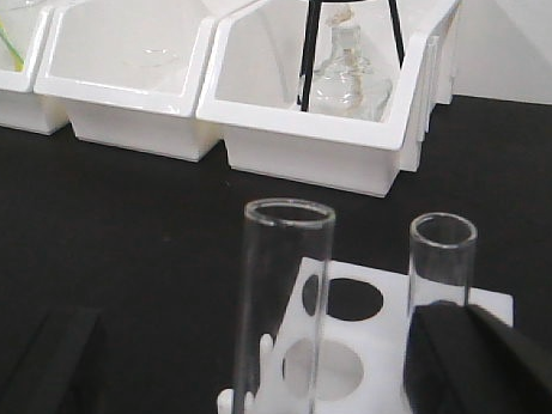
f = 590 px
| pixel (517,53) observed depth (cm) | 55 |
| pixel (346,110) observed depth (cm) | 49 |
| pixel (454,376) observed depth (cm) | 9 |
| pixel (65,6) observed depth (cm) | 50 |
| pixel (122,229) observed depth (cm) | 41 |
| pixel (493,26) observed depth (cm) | 54 |
